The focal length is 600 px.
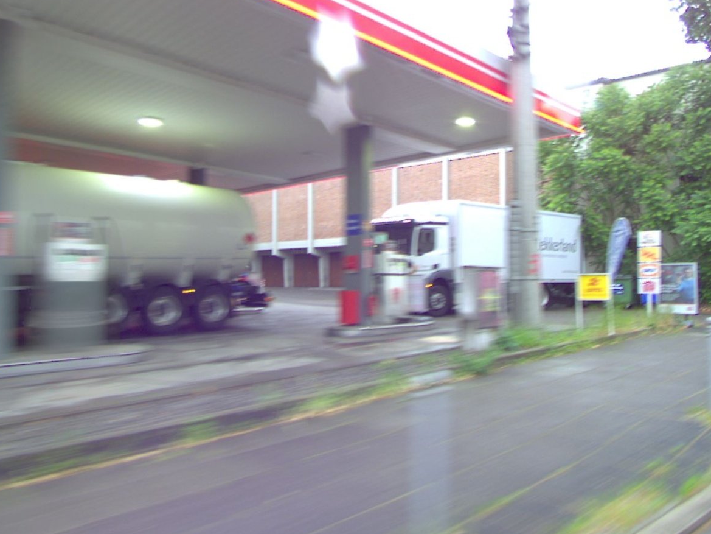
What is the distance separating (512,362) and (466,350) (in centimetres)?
72

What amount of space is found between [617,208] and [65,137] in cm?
2545

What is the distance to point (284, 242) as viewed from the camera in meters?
42.7

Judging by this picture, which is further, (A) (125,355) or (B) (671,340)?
(B) (671,340)

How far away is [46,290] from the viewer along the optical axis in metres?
8.47

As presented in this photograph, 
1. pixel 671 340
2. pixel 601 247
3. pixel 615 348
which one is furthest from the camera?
pixel 601 247

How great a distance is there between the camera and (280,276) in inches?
1782

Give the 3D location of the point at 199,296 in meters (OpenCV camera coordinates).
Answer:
(-3.52, 0.65, 13.37)

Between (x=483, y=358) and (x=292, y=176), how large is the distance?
13174 millimetres

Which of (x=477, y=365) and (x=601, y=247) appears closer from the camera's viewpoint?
(x=477, y=365)

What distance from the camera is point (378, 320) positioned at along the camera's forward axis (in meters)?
14.1

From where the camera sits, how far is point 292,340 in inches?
464

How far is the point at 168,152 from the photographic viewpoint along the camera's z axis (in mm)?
16704

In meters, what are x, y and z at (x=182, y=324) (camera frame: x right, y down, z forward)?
(-4.30, 1.39, 14.76)

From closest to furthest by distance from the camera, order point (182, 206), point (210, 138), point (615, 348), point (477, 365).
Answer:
point (477, 365) < point (615, 348) < point (182, 206) < point (210, 138)

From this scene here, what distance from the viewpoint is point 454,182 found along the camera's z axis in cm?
3464

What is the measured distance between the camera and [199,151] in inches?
658

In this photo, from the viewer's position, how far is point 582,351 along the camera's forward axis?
10.4 metres

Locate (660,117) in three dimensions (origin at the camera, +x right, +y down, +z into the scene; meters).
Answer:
(13.38, -6.33, 27.51)

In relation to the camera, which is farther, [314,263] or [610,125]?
[314,263]

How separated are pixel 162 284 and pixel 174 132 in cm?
362

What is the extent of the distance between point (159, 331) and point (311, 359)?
469cm

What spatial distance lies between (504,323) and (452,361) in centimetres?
205
